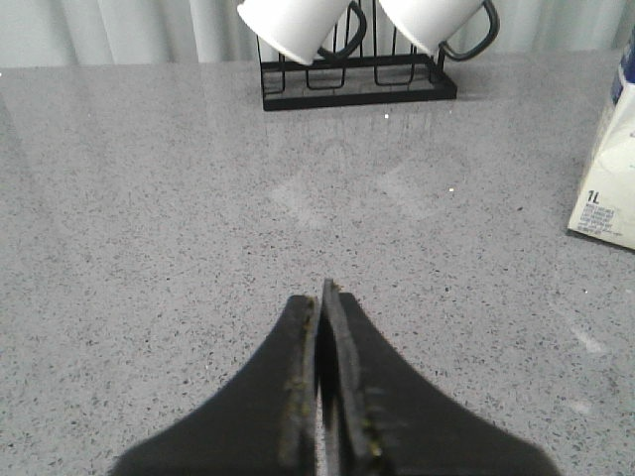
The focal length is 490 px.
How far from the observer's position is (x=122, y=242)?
36.4 cm

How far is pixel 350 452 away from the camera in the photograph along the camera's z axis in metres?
0.066

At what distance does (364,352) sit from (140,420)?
200mm

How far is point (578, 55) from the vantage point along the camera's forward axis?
693mm

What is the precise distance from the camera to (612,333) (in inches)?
11.15

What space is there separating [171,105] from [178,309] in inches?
13.53

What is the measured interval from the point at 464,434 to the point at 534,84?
0.627 meters

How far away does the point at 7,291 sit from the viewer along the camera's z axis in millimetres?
324

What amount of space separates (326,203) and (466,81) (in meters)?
0.329

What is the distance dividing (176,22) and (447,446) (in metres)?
0.736

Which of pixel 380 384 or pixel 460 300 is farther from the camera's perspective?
pixel 460 300

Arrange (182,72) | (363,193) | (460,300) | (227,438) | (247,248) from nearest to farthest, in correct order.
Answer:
(227,438)
(460,300)
(247,248)
(363,193)
(182,72)

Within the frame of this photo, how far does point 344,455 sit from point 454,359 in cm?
21.6

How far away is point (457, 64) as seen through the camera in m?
0.675

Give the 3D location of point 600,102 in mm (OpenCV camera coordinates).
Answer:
(320, -128, 556)

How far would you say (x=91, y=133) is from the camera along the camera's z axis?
0.520 meters

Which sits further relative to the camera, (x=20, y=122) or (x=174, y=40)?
(x=174, y=40)

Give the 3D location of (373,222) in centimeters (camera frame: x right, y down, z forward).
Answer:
(4.3, 0.5, 37.8)

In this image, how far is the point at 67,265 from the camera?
0.344 m

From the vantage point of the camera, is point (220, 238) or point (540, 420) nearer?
point (540, 420)

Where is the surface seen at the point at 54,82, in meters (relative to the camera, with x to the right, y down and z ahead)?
(-0.349, -0.176, 0.648)

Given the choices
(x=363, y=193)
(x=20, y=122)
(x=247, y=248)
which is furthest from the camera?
(x=20, y=122)

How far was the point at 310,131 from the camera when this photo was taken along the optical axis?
0.515 metres
